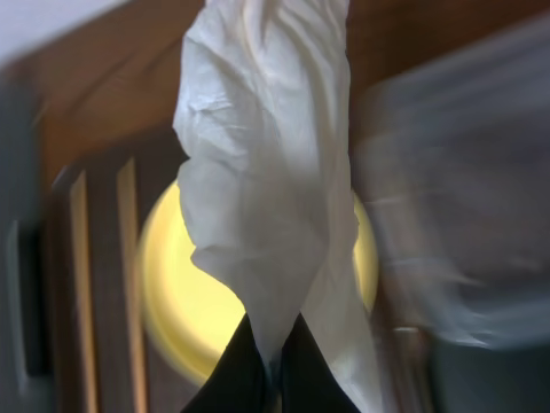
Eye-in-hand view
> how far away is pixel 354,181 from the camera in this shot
around 28.2 centimetres
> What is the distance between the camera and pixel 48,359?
around 33.9 centimetres
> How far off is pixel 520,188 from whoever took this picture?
around 25.1 centimetres
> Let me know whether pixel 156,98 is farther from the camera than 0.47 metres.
no
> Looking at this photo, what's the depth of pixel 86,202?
around 35.7 centimetres
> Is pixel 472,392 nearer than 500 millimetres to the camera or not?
yes
